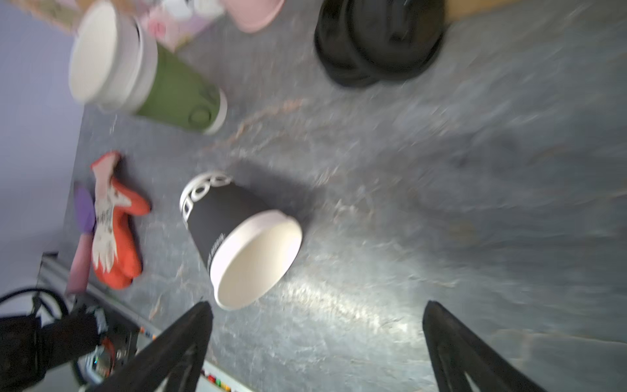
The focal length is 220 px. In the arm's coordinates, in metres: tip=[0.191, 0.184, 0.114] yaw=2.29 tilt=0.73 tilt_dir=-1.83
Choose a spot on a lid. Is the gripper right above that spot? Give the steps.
Lid: at (395, 30)
Going straight down, the gripper lands at: (373, 266)
Gap right in the picture ≈ 0.029 m
Gap up in the picture ≈ 0.176 m
Picture right, in the arm's axes = (cos(yaw), sin(yaw)) = (cos(2.29), sin(2.29)) = (-0.659, 0.752)
Picture up, in the arm's axes = (-sin(yaw), cos(yaw)) = (-0.752, -0.659)
Move = gap right × picture right + gap up × picture up = 0.029 × (-0.659, 0.752) + 0.176 × (-0.752, -0.659) = (-0.151, -0.094) m
New position = tip + move = (0.191, 0.184) + (-0.151, -0.094) = (0.040, 0.090) m
Length of the move = √((-0.151)² + (-0.094)²) = 0.178 m
Lined up (within 0.02 m)? 0.178 ≥ 0.02, so no
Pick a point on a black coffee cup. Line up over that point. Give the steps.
Black coffee cup: at (247, 238)
Going straight down, the gripper lands at: (373, 266)
Gap right in the picture ≈ -0.073 m
Gap up in the picture ≈ 0.026 m
Picture right, in the arm's axes = (cos(yaw), sin(yaw)) = (cos(2.29), sin(2.29)) = (-0.659, 0.752)
Picture up, in the arm's axes = (-sin(yaw), cos(yaw)) = (-0.752, -0.659)
Move = gap right × picture right + gap up × picture up = -0.073 × (-0.659, 0.752) + 0.026 × (-0.752, -0.659) = (0.029, -0.072) m
New position = tip + move = (0.191, 0.184) + (0.029, -0.072) = (0.220, 0.112) m
Length of the move = √(0.029² + (-0.072)²) = 0.078 m
Lined up before moving (within 0.02 m)? 0.078 ≥ 0.02, so no
